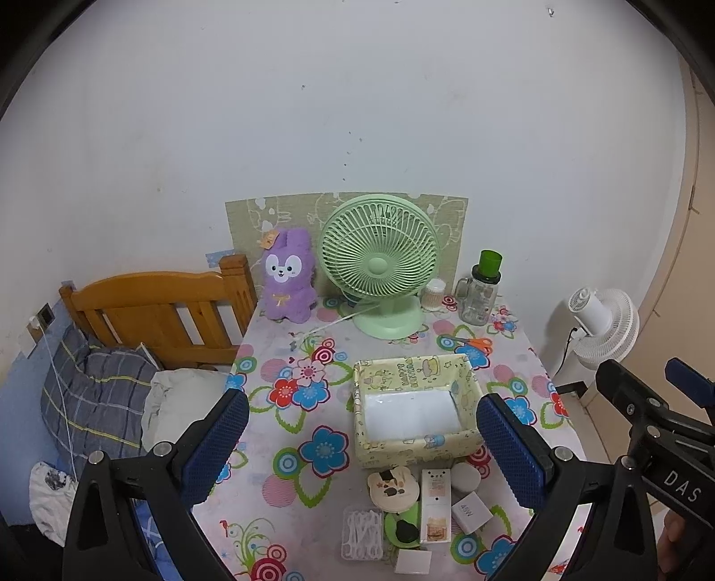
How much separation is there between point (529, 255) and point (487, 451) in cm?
58.4

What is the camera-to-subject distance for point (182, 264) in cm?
66.7

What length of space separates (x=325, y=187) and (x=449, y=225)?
320 millimetres

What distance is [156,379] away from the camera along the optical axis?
609mm

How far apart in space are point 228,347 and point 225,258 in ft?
1.089

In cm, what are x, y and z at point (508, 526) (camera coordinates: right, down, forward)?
(23.0, 33.3, 28.2)

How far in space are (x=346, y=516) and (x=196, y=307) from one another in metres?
0.698

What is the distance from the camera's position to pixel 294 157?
1.733ft

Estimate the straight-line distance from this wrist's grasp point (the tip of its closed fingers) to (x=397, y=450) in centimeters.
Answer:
25.2

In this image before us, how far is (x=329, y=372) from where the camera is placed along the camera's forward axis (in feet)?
1.798

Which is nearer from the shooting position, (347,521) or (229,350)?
(347,521)

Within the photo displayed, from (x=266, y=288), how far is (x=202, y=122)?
17.71 inches

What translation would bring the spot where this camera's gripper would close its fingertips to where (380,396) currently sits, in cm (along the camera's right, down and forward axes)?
(3.5, 11.9, 35.5)

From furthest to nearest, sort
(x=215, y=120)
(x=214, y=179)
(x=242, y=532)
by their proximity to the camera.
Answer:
(x=214, y=179) → (x=215, y=120) → (x=242, y=532)

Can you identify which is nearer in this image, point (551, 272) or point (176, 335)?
point (551, 272)

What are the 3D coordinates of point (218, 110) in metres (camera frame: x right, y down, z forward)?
(-0.321, -0.455, 0.429)

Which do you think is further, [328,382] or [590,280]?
[590,280]

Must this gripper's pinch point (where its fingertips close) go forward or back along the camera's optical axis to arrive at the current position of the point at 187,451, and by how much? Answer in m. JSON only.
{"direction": "back", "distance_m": 0.067}

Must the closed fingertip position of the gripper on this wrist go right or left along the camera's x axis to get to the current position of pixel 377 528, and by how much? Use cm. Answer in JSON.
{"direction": "right", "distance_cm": 2.4}

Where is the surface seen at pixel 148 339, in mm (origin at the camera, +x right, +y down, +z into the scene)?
(-791, 101, 793)

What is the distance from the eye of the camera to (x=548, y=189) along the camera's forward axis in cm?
56.7

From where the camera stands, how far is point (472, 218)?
63.4cm

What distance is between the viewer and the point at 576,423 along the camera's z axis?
3.547ft

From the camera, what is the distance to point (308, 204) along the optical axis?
23.72 inches

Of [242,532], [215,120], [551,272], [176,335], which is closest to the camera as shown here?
[242,532]

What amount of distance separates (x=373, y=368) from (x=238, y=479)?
302mm

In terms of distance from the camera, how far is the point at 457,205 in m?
0.612
